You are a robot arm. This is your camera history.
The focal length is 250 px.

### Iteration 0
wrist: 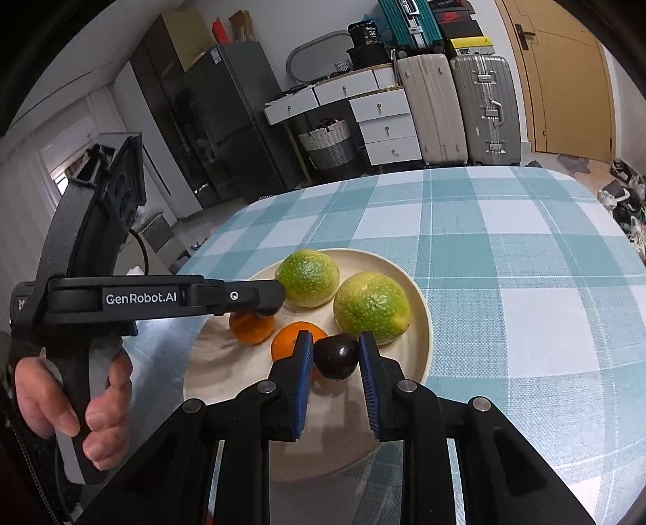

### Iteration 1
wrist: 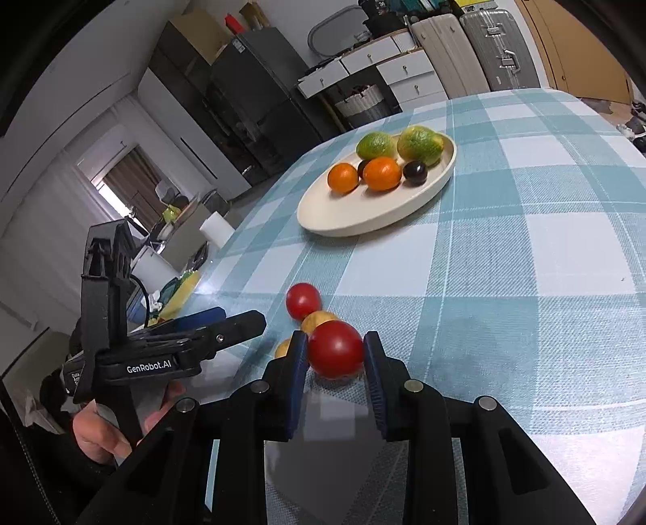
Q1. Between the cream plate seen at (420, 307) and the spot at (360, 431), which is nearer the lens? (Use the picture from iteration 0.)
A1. The spot at (360, 431)

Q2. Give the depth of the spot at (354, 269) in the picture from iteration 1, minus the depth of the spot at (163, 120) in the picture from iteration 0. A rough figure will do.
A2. -1.59 meters

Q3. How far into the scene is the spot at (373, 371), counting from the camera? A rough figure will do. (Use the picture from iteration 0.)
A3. 0.09 meters

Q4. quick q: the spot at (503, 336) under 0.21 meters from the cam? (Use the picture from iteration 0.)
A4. Yes

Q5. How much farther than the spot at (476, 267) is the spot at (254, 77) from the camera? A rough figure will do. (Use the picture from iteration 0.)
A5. 1.19 meters

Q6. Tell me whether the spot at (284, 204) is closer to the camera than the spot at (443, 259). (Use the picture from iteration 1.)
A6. No

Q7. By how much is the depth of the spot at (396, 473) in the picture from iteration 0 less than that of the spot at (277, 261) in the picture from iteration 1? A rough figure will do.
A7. 0.20 meters

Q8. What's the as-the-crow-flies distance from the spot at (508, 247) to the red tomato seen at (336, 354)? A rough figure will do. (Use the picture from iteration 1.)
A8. 0.14 meters

